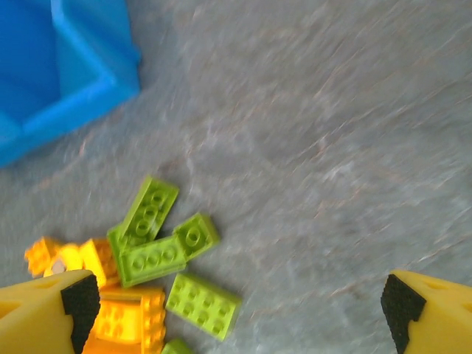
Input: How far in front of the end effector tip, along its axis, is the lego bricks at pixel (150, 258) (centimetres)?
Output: About 15.0 centimetres.
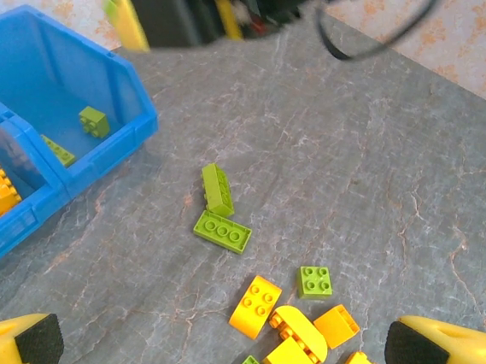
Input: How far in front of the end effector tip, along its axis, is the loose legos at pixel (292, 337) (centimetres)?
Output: About 17.3 centimetres.
